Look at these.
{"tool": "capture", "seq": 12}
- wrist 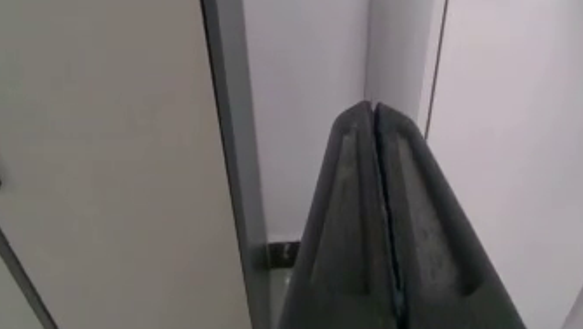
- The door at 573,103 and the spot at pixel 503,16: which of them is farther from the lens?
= door at 573,103
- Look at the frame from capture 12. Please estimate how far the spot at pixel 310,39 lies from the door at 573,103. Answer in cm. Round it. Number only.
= 39
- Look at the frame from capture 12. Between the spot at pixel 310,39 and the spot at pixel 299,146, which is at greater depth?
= spot at pixel 299,146
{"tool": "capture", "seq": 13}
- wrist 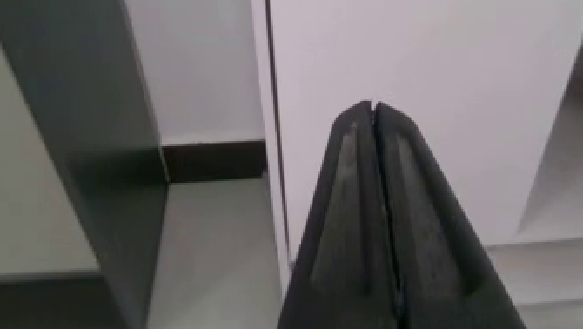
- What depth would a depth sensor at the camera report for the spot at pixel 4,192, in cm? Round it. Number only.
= 55
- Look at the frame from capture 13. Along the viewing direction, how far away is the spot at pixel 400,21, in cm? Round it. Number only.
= 45
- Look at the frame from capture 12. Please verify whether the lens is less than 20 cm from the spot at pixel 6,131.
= no
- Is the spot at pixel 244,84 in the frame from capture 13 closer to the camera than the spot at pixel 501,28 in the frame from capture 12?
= no
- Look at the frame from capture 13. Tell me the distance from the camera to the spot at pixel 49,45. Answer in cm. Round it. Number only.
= 50
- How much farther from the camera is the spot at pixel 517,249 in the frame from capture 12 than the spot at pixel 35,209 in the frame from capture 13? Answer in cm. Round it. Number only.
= 15
